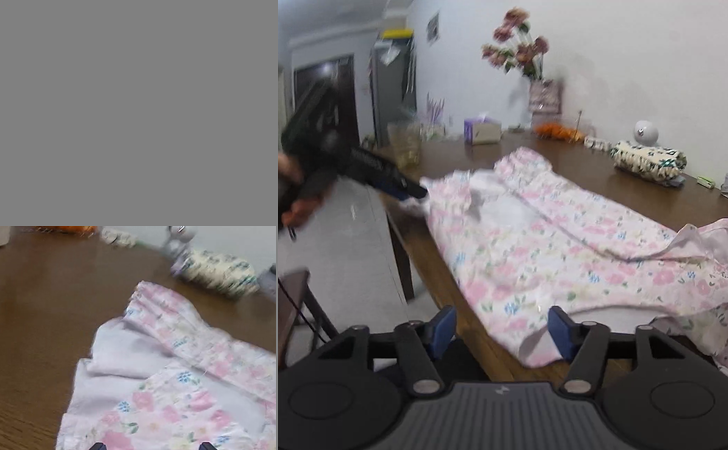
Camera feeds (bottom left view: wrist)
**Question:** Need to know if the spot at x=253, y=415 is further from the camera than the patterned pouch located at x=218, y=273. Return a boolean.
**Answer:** False

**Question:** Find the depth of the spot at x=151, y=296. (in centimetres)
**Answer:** 32.1 cm

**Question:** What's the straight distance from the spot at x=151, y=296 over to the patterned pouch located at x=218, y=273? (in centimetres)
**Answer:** 27.5 cm

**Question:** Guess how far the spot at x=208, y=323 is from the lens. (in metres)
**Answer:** 0.429 m

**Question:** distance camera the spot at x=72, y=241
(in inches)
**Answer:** 25.9 in

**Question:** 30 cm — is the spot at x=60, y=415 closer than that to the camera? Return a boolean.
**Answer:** True

